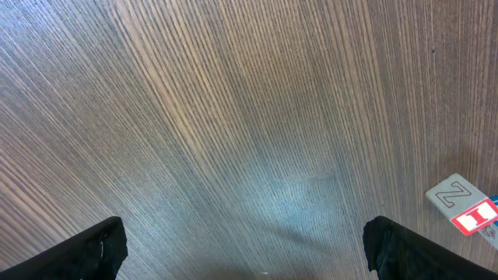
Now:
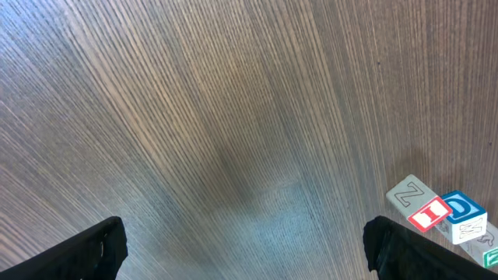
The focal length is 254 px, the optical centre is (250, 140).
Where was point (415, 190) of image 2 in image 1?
[461, 190]
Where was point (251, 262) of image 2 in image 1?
[278, 254]
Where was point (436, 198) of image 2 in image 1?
[486, 200]
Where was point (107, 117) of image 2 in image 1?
[146, 101]
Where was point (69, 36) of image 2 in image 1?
[115, 17]
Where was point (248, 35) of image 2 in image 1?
[295, 18]
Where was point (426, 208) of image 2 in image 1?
[472, 210]
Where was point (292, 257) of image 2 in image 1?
[320, 252]
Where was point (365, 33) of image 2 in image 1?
[421, 17]
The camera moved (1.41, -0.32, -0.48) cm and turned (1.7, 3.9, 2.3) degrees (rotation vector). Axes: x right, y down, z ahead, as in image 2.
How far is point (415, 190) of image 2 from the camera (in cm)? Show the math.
Same point in image 1: (461, 190)
Lens distortion: small
Without the rotation = (461, 190) rotated by (-1.7, -3.9, -2.3) degrees = (436, 187)
Parallax in x = 436 − 415 = 21 px
Pixels from centre = 436 − 250 = 186 px
Depth = (focal length × move right − pixels from centre × move ahead) / parallax = (254 × 1.41 − 186 × (-0.48)) / 21 = (358.14 − (-89.28)) / 21 = 447.42 / 21 = 21.3 cm
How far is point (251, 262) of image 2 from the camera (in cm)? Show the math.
Same point in image 1: (278, 254)
Lens distortion: small
Without the rotation = (278, 254) rotated by (-1.7, -3.9, -2.3) degrees = (266, 262)
Parallax in x = 266 − 251 = 15 px
Pixels from centre = 266 − 250 = 16 px
Depth = (focal length × move right − pixels from centre × move ahead) / parallax = (254 × 1.41 − 16 × (-0.48)) / 15 = (358.14 − (-7.68)) / 15 = 365.82 / 15 = 24.4 cm
